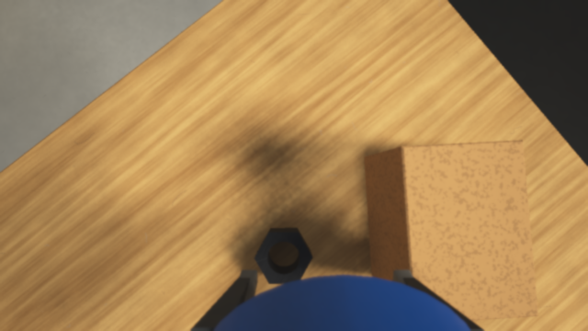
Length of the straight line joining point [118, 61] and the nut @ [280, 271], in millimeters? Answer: Just about 1115mm.
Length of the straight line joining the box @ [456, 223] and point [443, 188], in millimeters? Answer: Just about 17mm.
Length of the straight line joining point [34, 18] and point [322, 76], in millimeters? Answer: Just about 1308mm.
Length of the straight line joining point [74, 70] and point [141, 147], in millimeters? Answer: Just about 1091mm.
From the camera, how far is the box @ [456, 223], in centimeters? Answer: Maybe 13.7cm.
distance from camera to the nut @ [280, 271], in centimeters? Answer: The nut @ [280, 271] sits about 19.1cm away.
